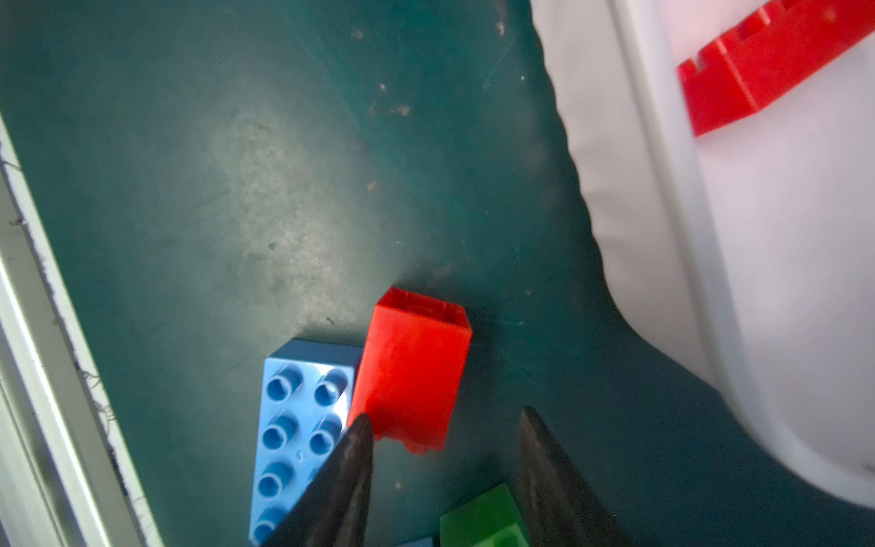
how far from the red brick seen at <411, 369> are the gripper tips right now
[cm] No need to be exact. 2 centimeters
